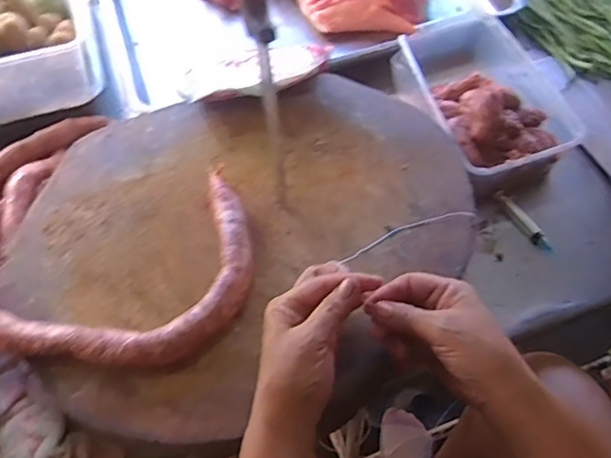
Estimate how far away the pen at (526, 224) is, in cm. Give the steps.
Edges: (495, 193), (550, 250)
Physical span across the view ≈ 9.2 cm
Apparent span = √((550 − 495)² + (250 − 193)²) = 79 px
Focal length ≈ 550 px
Distance = focal length × physical span ÷ apparent span = 550 × 9.2 ÷ 79 = 64.1 cm
